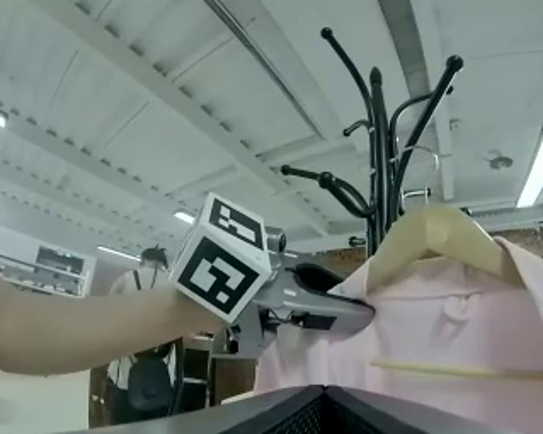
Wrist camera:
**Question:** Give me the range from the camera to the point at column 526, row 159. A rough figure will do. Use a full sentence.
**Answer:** From the viewpoint of this photo, the point at column 526, row 159 is 180 centimeters away.

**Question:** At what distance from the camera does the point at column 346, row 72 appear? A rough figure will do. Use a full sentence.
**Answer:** The point at column 346, row 72 sits 136 centimeters from the camera.

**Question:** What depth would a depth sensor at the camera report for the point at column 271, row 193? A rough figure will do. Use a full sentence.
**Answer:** The estimated depth of the point at column 271, row 193 from the camera is 300 centimeters.

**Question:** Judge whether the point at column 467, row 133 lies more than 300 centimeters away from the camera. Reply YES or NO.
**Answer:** NO.

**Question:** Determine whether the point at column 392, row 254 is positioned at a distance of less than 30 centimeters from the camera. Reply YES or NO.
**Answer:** YES.

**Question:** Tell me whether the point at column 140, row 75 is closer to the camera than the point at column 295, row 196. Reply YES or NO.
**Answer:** YES.

